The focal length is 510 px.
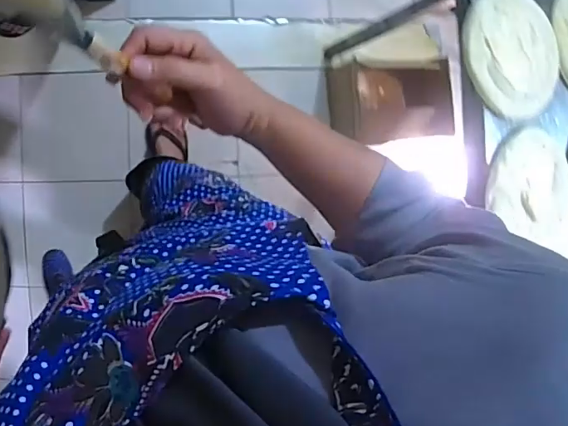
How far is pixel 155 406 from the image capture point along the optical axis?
0.731 ft

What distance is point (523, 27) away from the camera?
0.714 m

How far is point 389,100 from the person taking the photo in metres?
1.418

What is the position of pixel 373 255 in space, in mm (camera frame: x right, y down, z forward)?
(78, 38, 441)

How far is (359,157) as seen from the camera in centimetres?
41.9

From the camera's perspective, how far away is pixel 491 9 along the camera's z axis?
698 mm

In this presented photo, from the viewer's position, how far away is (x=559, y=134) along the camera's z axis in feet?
2.589

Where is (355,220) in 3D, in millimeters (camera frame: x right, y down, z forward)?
(61, 8, 435)

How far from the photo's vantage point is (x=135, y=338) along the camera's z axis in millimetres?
247

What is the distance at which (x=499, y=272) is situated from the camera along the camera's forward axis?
0.229 meters

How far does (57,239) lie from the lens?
1310 mm

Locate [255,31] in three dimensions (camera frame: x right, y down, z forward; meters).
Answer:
(-0.074, -0.525, 1.421)
